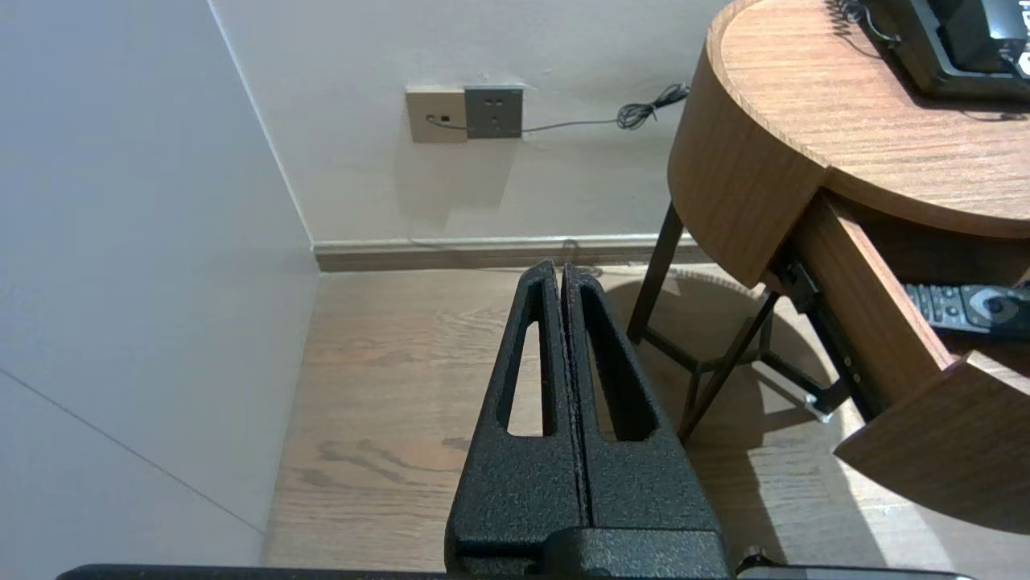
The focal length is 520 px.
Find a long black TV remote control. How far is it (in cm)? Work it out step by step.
Location: (974, 308)
Endpoints: (965, 332), (969, 284)
Apparent size = √((969 - 965)² + (332 - 284)²) = 48 px
Real size ≈ 4.1 cm
Depth = focal length × real size / apparent size = 520 × 4.1 / 48 = 44.4 cm
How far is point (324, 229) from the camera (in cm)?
100.3
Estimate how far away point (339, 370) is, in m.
0.96
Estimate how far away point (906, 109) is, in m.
0.45
